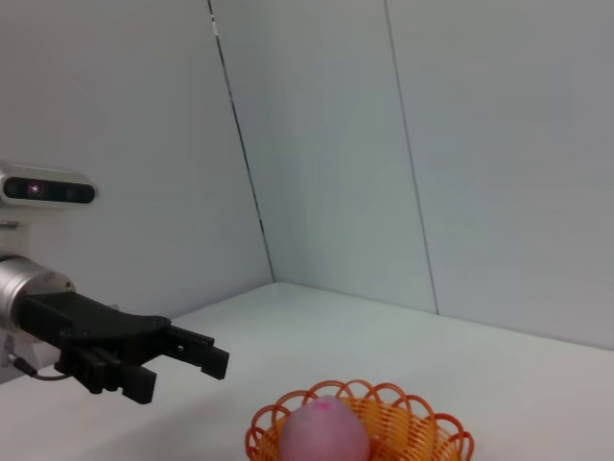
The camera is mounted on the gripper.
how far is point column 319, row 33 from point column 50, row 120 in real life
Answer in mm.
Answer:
422
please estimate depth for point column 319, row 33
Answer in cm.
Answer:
77.1
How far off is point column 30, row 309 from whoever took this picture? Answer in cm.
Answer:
43.9
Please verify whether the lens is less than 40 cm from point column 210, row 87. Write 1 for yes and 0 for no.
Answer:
0
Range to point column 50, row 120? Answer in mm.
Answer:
870
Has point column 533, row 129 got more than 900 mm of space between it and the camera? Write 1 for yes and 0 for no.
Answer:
0
